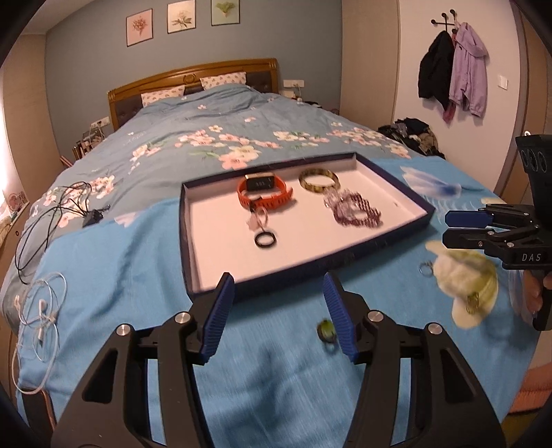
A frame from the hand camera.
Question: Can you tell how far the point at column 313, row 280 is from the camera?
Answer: 18.9 centimeters

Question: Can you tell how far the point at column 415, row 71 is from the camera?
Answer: 117.9 centimeters

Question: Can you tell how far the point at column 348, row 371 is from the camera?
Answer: 12.1 centimeters

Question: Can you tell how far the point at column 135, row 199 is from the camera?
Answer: 40.1 centimeters

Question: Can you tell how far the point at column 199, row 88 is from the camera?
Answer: 162.5 centimeters

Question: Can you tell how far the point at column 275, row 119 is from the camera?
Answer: 104.8 centimeters

